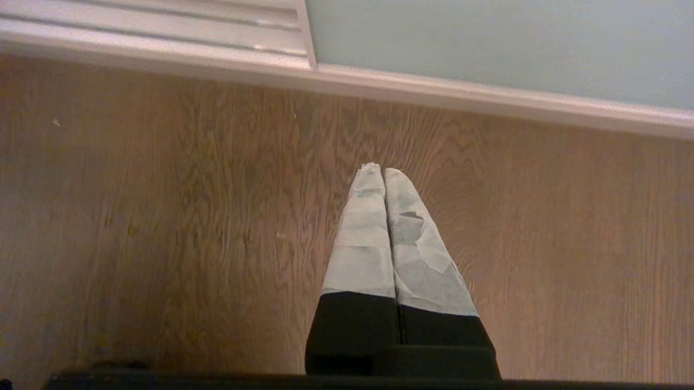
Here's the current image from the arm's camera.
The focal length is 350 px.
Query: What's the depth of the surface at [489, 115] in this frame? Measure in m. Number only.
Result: 0.598
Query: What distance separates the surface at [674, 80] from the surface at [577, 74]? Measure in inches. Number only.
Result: 4.7
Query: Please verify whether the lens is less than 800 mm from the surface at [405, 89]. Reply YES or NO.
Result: YES
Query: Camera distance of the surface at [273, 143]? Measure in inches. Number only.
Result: 23.1
